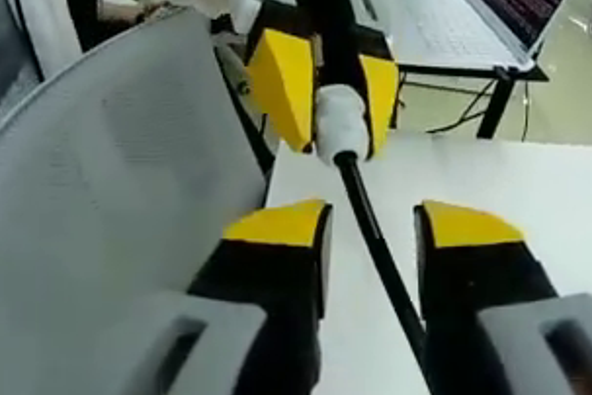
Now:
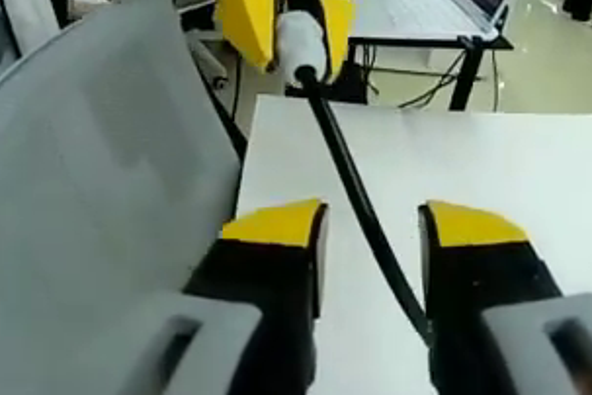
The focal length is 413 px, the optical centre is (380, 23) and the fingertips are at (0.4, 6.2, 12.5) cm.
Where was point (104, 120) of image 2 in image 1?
[127, 143]
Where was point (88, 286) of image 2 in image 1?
[102, 302]
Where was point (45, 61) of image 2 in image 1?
[68, 86]
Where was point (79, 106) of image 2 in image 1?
[101, 129]
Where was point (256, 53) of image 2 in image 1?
[292, 132]
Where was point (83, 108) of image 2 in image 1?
[105, 131]
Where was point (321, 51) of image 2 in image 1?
[363, 132]
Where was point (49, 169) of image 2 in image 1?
[68, 192]
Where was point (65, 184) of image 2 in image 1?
[84, 207]
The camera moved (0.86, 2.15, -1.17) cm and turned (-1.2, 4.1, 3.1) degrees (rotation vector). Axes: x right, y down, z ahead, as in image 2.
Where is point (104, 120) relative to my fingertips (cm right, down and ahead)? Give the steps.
Match in image 1: (127, 143)
Lens distortion: too large to triangulate
Estimated depth ~ 26.5 cm
Right of the camera ~ -21.7 cm
Down from the camera ~ 7.6 cm
Offset = (right, down, depth) - fingertips = (-21.7, 7.6, 26.5) - (0.4, 6.2, 12.5) = (-22.1, 1.4, 14.0) cm
Between the fingers? no
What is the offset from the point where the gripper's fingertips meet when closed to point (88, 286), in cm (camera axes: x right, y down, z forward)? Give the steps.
Match in image 1: (102, 302)
Lens distortion: too large to triangulate
Estimated depth ~ 18.9 cm
Right of the camera ~ -20.4 cm
Down from the camera ~ 18.4 cm
Offset = (right, down, depth) - fingertips = (-20.4, 18.4, 18.9) - (0.4, 6.2, 12.5) = (-20.8, 12.2, 6.4) cm
Between the fingers? no
